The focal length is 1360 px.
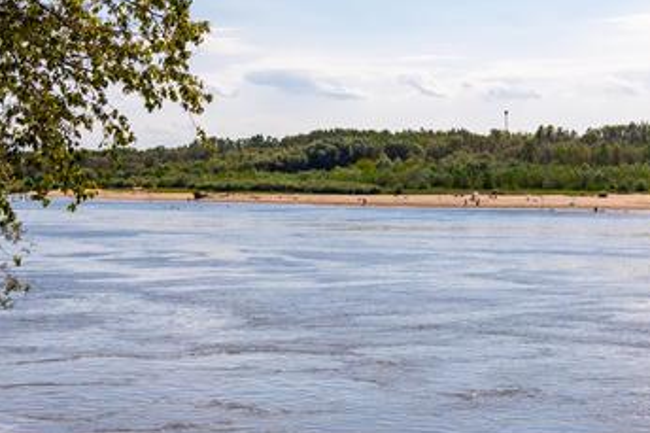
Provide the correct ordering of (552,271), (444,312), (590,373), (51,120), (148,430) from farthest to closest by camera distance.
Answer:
(552,271), (444,312), (590,373), (148,430), (51,120)

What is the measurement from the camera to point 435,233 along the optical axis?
70.9 metres

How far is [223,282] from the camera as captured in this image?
40.2 meters

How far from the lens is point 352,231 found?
72.7 meters

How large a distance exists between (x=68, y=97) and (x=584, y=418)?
10.9 metres

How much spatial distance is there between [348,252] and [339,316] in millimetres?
23614

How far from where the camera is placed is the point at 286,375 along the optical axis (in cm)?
2259

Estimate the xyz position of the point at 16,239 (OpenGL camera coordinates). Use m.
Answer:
(-2.45, -0.18, -10.99)

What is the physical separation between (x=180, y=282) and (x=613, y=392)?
20957mm

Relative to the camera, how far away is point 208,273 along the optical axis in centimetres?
4403

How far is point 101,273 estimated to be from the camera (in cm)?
4362

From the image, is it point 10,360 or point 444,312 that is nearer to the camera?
point 10,360

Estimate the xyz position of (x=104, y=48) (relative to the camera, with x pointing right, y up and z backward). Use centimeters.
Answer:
(-159, 122, -999)

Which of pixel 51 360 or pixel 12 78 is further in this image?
pixel 51 360

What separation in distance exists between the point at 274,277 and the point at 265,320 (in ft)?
39.0

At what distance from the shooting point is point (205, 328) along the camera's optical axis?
28997mm

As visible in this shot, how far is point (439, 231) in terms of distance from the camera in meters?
73.0

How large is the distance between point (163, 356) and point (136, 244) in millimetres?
36820

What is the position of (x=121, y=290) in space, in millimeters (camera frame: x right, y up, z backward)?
(-5499, -2003, -37300)

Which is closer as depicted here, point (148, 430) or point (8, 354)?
point (148, 430)

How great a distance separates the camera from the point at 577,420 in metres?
18.7

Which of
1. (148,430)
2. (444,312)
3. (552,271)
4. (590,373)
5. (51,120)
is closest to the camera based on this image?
(51,120)

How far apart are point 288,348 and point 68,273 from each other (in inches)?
762
